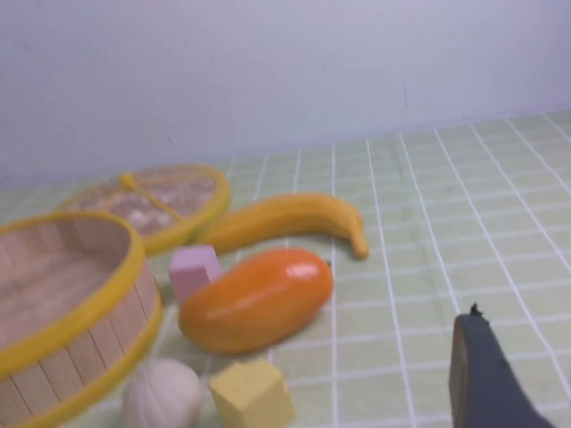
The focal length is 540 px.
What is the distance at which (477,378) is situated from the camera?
0.087m

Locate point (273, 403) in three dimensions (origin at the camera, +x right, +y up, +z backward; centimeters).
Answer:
(-0.7, -11.5, -32.7)

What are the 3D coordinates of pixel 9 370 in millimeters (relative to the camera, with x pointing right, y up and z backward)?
(-176, -101, -358)

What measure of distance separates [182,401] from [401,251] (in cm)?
23.6

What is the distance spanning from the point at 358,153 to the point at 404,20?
0.176 metres

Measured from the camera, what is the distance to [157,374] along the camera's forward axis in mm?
346

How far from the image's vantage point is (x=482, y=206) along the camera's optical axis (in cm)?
52.4

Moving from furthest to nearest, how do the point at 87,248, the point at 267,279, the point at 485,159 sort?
the point at 485,159 > the point at 87,248 > the point at 267,279

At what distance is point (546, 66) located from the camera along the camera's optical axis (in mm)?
692

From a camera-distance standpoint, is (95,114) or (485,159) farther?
(95,114)

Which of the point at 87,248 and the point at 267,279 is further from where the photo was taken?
the point at 87,248

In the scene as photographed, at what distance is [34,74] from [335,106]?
0.410m

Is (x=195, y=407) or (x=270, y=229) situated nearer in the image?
(x=195, y=407)

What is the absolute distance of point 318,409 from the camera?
1.126 feet

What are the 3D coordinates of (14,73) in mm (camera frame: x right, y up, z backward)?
(-366, 190, -763)

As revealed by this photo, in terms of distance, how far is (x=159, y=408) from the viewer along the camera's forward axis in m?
0.335

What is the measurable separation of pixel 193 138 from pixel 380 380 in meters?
0.524

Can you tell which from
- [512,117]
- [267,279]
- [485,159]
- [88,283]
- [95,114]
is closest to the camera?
[267,279]

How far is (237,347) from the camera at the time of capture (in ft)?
1.292

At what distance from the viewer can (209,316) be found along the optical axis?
39.0 centimetres

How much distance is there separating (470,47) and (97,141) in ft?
1.746

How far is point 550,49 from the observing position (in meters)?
0.681

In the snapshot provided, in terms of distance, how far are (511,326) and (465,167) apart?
0.907ft
